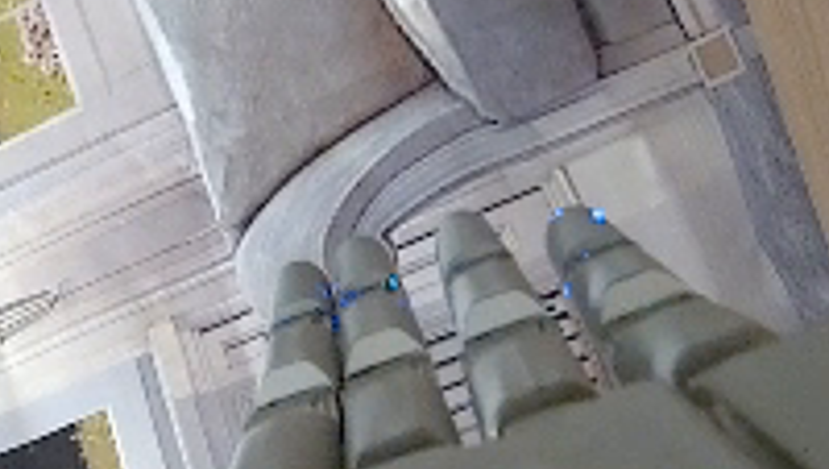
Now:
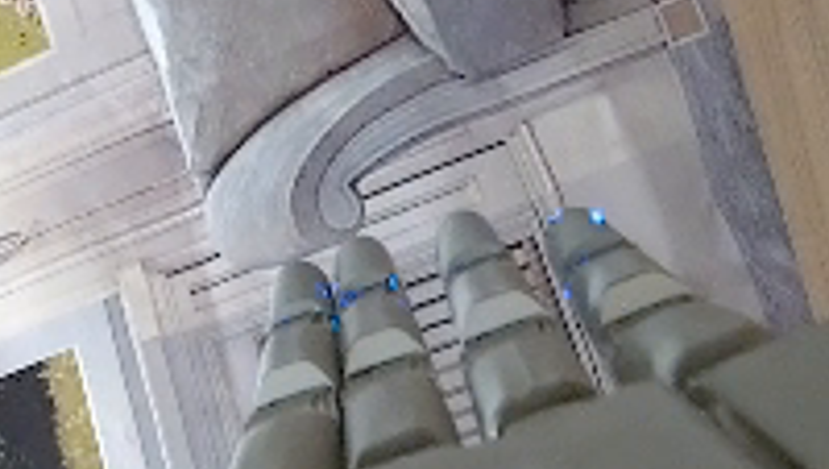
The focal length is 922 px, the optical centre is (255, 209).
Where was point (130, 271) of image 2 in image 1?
[161, 329]
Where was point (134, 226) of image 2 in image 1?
[164, 283]
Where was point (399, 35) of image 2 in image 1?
[429, 82]
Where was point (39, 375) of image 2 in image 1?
[71, 437]
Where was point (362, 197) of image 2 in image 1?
[396, 247]
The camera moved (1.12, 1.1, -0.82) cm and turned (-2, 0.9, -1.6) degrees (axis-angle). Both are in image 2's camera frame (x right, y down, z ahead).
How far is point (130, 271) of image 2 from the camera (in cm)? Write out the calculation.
In image 1: (161, 329)
Lens distortion: small, but non-square pixels can throw off triangulation
Depth ≈ 61.5 cm
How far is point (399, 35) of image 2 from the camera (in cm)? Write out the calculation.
In image 1: (429, 82)
Lens distortion: small, but non-square pixels can throw off triangulation
Depth ≈ 59.1 cm
